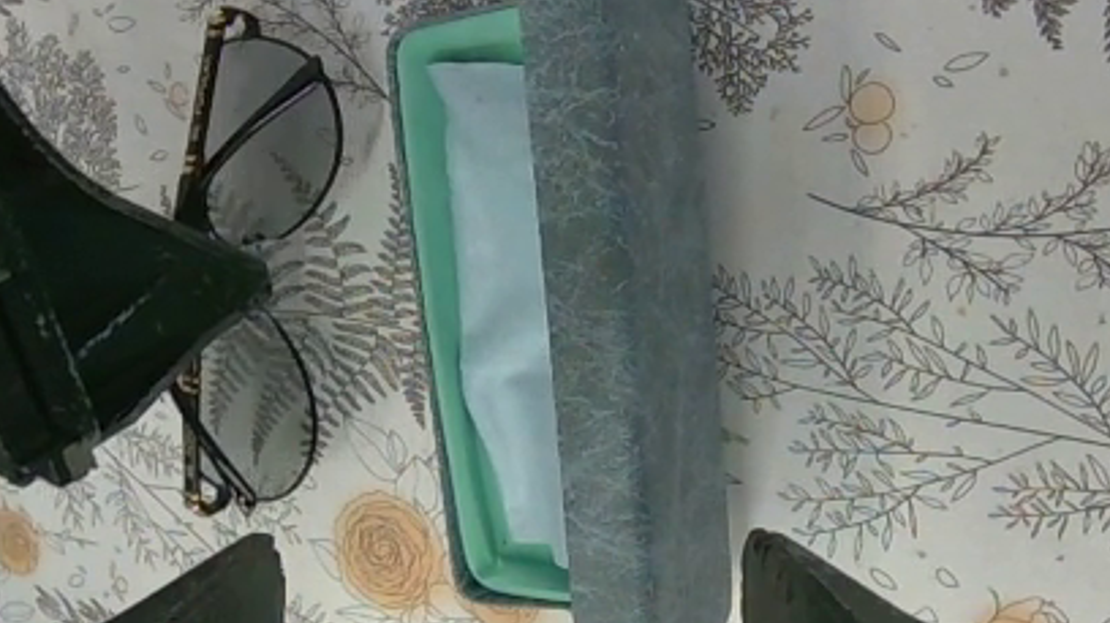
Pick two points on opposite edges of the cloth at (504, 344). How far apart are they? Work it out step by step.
Physical size: about 13.4 cm
Edge pixels: (477, 64), (524, 543)
Size in pixels = sqrt((524 - 477)^2 + (543 - 64)^2) = 481 px
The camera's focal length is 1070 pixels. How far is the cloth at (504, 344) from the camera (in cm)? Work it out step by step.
Depth = focal length * physical size / size in pixels = 1070 * 13.4 / 481 = 29.8 cm
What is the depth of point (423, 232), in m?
0.294
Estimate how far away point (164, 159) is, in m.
0.345
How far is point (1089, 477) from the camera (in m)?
0.248
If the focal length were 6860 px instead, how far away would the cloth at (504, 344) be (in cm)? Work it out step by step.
Depth = focal length * physical size / size in pixels = 6860 * 13.4 / 481 = 191.1 cm
